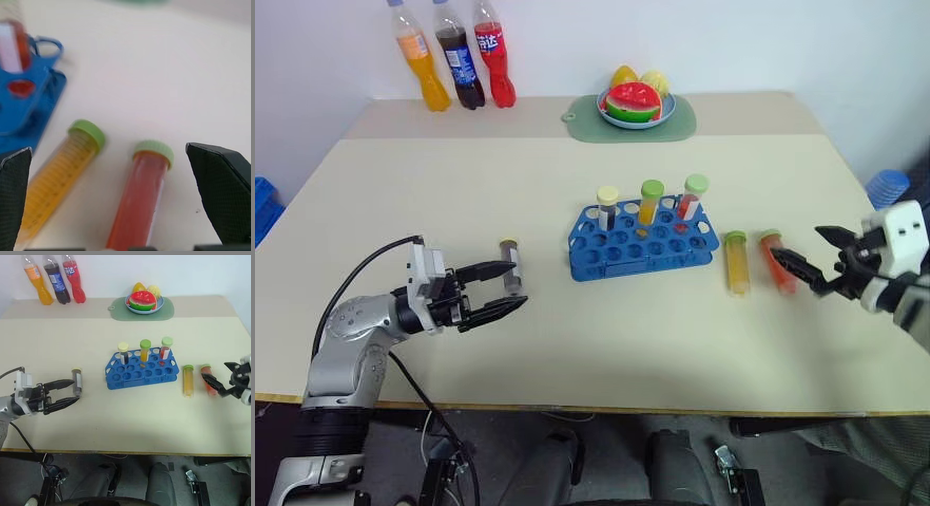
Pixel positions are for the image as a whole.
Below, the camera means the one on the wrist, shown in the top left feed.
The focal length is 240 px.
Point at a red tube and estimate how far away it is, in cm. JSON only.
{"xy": [140, 193], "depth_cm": 17.1}
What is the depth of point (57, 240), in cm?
17.3
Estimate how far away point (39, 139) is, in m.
0.217
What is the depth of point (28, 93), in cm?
20.2
